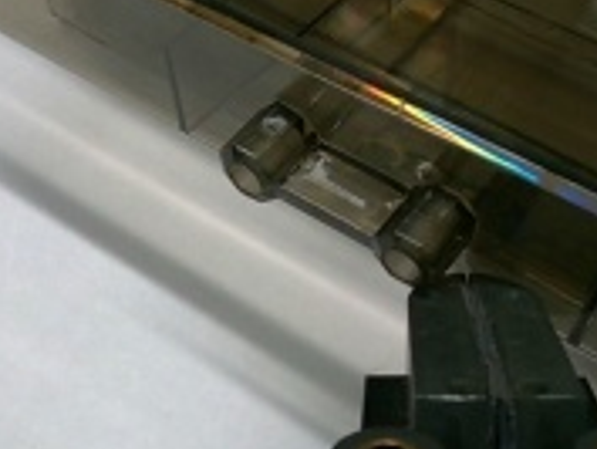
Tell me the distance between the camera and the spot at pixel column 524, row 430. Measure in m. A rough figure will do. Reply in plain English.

The camera is 0.07 metres from the spot at pixel column 524, row 430.

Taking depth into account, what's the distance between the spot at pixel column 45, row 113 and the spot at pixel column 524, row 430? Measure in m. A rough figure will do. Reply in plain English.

The distance is about 0.15 metres.

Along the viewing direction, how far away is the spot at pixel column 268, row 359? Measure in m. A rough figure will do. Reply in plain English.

It's about 0.14 metres away.

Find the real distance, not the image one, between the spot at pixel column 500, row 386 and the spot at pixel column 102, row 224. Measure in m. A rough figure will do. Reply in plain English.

Just about 0.11 metres.

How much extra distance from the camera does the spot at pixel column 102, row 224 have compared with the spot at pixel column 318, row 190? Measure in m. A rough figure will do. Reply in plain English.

By about 0.06 metres.

